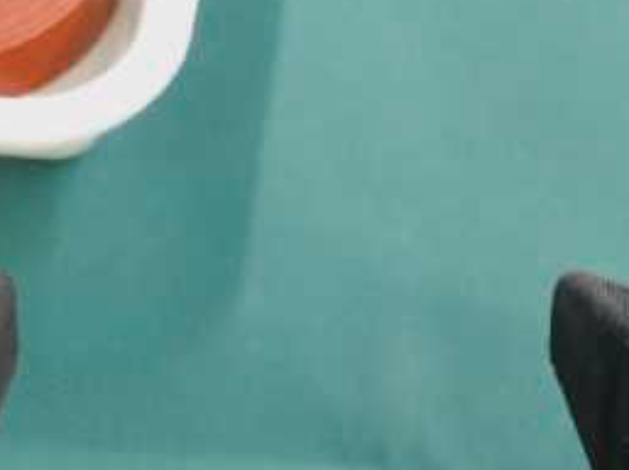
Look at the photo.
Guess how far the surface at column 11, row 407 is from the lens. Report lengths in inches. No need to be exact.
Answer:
12 inches.
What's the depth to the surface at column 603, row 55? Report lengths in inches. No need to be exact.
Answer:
14 inches.
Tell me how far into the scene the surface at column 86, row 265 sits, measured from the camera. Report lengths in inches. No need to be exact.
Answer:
13 inches.
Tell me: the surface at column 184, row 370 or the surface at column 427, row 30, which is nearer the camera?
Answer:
The surface at column 184, row 370.
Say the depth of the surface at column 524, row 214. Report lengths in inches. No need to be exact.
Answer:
13 inches.
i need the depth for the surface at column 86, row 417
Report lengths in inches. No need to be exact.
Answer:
12 inches.
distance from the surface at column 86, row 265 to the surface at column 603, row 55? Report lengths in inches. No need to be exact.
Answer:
5 inches.
